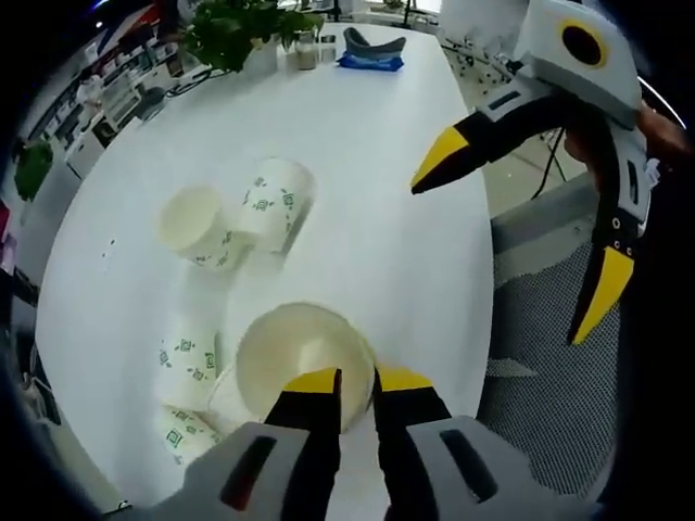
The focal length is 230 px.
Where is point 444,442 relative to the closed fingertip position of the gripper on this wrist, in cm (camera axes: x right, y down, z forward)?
(2.8, 0.1, -7.9)

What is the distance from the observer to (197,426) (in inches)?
5.05

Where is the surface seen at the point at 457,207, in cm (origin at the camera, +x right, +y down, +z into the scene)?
(14.0, -7.0, 28.0)

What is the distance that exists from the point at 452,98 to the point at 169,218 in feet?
2.02

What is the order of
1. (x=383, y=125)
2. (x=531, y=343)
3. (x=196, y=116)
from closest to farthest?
1. (x=531, y=343)
2. (x=383, y=125)
3. (x=196, y=116)

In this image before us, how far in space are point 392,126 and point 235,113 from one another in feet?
1.09

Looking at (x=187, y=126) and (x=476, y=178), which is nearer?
(x=476, y=178)

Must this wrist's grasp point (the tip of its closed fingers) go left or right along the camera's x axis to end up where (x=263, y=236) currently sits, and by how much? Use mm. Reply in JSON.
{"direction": "left", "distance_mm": 84}

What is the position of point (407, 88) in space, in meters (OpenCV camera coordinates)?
(0.130, -0.411, 0.425)

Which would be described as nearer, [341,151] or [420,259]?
[420,259]

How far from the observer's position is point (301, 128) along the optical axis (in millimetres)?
336

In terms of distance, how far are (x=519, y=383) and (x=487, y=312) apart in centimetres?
9.5

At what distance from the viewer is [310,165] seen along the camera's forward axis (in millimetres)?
298

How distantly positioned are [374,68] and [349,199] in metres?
0.49

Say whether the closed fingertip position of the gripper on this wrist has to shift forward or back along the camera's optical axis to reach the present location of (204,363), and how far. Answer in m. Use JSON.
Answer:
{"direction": "forward", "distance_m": 0.030}

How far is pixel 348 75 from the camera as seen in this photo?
0.45m

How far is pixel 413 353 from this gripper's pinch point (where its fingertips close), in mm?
112

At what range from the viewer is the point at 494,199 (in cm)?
136.0

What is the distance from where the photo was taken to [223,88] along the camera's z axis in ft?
1.44

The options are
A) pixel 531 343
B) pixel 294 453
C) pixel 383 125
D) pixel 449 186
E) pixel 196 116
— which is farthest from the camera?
pixel 196 116

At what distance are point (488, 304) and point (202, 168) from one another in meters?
0.46

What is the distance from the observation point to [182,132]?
0.35m

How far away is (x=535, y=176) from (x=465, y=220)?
84.31 inches

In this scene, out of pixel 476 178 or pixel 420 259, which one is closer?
pixel 420 259

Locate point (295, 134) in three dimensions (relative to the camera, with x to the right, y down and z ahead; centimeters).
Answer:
(-9.5, -20.8, 32.9)

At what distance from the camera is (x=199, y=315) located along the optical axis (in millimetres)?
210

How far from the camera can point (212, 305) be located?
21.6cm
